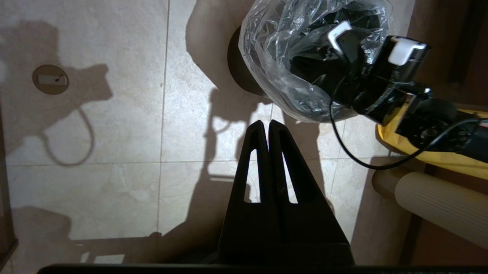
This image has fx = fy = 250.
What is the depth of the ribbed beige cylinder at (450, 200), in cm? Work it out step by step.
Actual size ~ 14.6 cm
Opposite edges: (438, 225), (458, 185)
Size in the image = sqrt((458 - 438)**2 + (225 - 185)**2) = 45 px
Depth = focal length * actual size / size in the image = 250 * 14.6 / 45 = 81.1 cm
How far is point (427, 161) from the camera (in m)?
0.839
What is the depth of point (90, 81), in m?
0.534
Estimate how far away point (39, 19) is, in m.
0.478
